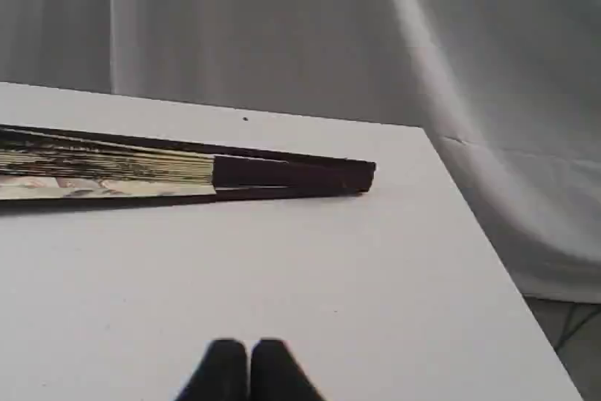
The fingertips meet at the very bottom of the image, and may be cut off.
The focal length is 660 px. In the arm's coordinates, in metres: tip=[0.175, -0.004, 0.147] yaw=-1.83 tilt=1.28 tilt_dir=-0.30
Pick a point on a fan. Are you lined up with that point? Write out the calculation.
Fan: pixel (150, 168)
Going straight down, the gripper lands: below the image
Gap right in the image ≈ -0.048 m
Gap up in the image ≈ 0.371 m
Image right, in the arm's axes = (cos(yaw), sin(yaw)) = (cos(-1.83), sin(-1.83)) = (-0.256, -0.967)
Image up, in the arm's axes = (-sin(yaw), cos(yaw)) = (0.967, -0.256)
Move = gap right × image right + gap up × image up = -0.048 × (-0.256, -0.967) + 0.371 × (0.967, -0.256) = (0.371, -0.049) m
Target = tip + move = (0.175, -0.004) + (0.371, -0.049) = (0.546, -0.053) m
Length of the move = √(0.371² + (-0.049)²) = 0.374 m
Lined up (within 0.02 m)? 0.374 ≥ 0.02, so no
